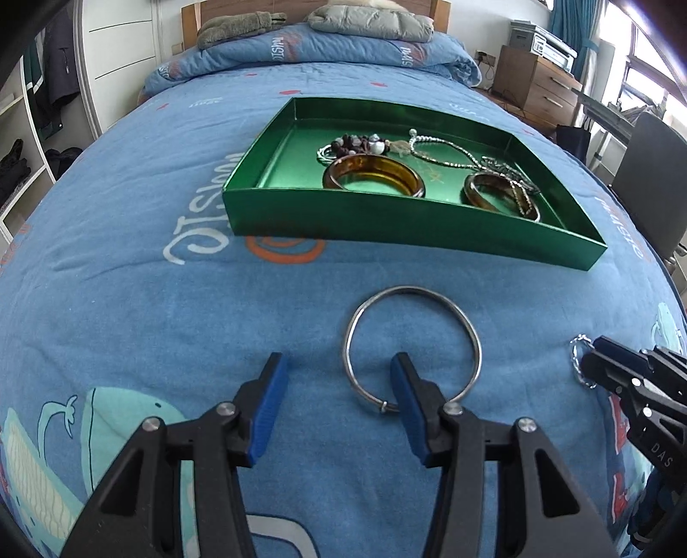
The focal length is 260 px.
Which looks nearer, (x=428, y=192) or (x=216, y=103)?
(x=428, y=192)

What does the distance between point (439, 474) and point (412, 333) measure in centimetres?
7.1

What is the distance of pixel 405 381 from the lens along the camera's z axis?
9.4 cm

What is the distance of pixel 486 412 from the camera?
0.10 meters

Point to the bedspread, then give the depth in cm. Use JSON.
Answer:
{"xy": [129, 215], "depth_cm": 17.5}

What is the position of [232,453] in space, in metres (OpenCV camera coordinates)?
(-0.031, 0.048, 0.062)

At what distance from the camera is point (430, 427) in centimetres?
7.0

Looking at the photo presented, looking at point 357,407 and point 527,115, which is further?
point 527,115

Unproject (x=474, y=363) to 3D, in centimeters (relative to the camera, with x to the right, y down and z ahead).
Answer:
(6.8, 3.7, 11.8)

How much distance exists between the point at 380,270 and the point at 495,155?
0.28 meters

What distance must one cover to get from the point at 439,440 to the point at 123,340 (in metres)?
0.17

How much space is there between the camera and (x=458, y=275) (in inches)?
5.74

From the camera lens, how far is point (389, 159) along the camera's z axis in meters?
0.19

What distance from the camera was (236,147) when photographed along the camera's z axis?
237 mm

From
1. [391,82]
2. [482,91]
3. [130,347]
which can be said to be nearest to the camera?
[130,347]

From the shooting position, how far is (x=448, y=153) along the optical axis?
24.7 centimetres

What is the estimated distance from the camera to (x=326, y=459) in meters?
0.09

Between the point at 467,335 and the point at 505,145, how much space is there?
31.5 centimetres

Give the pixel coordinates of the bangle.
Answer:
[412, 348]
